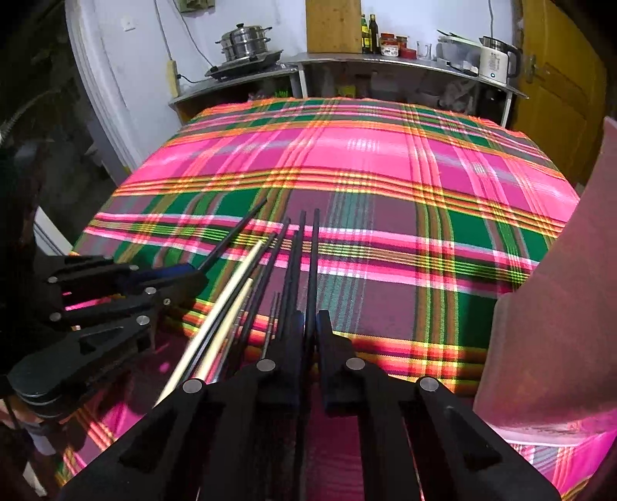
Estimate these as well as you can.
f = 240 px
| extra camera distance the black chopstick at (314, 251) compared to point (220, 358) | 4 cm |
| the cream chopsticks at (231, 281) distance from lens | 16 cm |
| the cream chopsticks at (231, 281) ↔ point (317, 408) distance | 10 cm |
